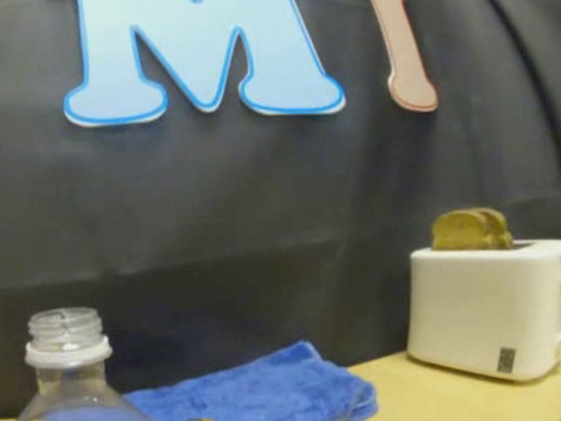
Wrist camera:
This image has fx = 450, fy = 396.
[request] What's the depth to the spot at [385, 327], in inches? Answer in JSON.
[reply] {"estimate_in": 25.1}
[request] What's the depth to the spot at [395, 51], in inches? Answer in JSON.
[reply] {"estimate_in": 28.2}
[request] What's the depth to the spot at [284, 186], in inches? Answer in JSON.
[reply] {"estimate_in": 22.3}
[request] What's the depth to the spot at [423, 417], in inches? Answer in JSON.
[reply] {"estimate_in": 16.3}
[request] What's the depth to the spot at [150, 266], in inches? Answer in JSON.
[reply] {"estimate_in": 18.6}
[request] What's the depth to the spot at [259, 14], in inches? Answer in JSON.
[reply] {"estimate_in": 23.2}
